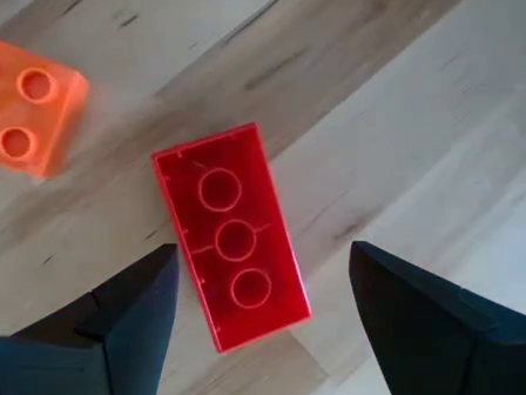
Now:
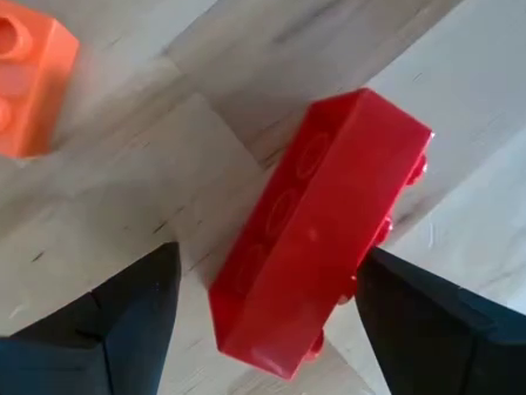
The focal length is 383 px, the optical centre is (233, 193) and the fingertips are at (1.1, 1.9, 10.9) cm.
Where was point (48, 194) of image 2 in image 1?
[59, 206]
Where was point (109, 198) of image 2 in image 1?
[109, 210]
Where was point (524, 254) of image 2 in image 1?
[447, 259]
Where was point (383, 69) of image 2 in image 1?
[332, 110]
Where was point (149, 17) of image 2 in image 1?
[145, 66]
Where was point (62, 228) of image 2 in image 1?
[69, 235]
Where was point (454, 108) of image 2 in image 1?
[388, 143]
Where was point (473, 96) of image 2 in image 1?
[402, 134]
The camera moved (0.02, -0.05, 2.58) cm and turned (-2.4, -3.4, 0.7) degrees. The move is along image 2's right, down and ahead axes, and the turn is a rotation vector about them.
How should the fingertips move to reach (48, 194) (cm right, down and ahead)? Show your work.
Same point in image 1: (59, 206)
Lens distortion: small
Without the rotation = (59, 206) rotated by (2.4, 3.4, -0.7) degrees = (86, 192)
Disparity in x = 86 - 48 = 38 px
Pixels from centre = 86 - 233 = -147 px
Depth = (focal length * move right - pixels from centre * move ahead) / disparity = (383 * 0.02 - (-147) * 2.58) / 38 = (7.66 - (-379.26)) / 38 = 386.92 / 38 = 10.2 cm
Right of the camera = (x - centre x) * depth / focal length = (48 - 233) * 10.2 / 383 = -4.9 cm
Down from the camera = (y - centre y) * depth / focal length = (194 - 193) * 10.2 / 383 = 0.0 cm
From the fingertips = (right, down, depth) - fingertips = (-4.9, 0.0, 10.2) - (1.1, 1.9, 10.9) = (-6.0, -1.9, -0.7) cm
Is that point where the fingertips would close? no
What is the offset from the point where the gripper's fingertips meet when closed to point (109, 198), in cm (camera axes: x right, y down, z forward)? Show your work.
Same point in image 1: (109, 210)
Lens distortion: small
Without the rotation = (109, 210) rotated by (2.4, 3.4, -0.7) degrees = (134, 195)
Disparity in x = 134 - 109 = 25 px
Pixels from centre = 134 - 233 = -99 px
Depth = (focal length * move right - pixels from centre * move ahead) / disparity = (383 * 0.02 - (-99) * 2.58) / 25 = (7.66 - (-255.42)) / 25 = 263.08 / 25 = 10.5 cm
Right of the camera = (x - centre x) * depth / focal length = (109 - 233) * 10.5 / 383 = -3.4 cm
Down from the camera = (y - centre y) * depth / focal length = (198 - 193) * 10.5 / 383 = 0.1 cm
From the fingertips = (right, down, depth) - fingertips = (-3.4, 0.1, 10.5) - (1.1, 1.9, 10.9) = (-4.5, -1.8, -0.4) cm
Is that point where the fingertips would close? maybe
